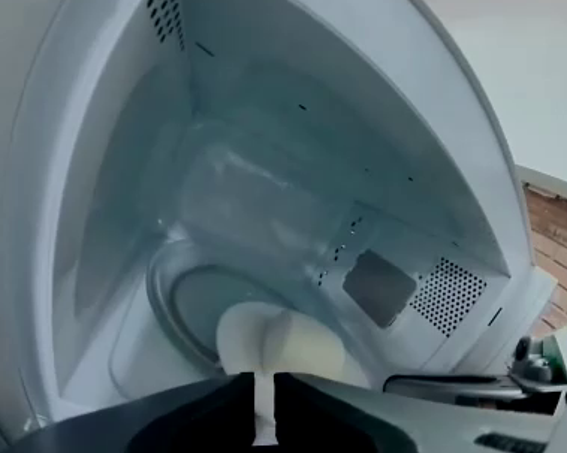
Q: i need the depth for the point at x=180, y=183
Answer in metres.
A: approximately 0.293 metres
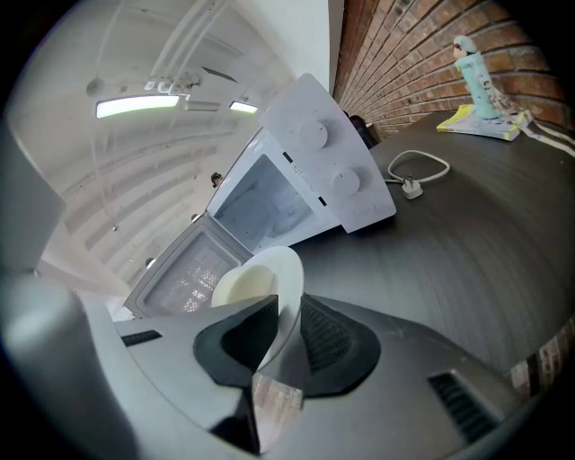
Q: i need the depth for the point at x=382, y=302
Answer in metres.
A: approximately 0.133 metres
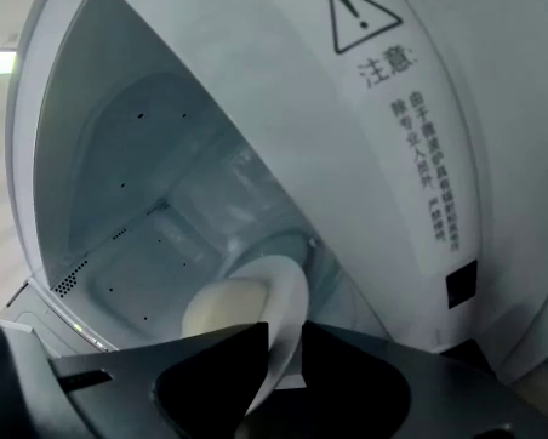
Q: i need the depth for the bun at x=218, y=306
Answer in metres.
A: approximately 0.126 metres
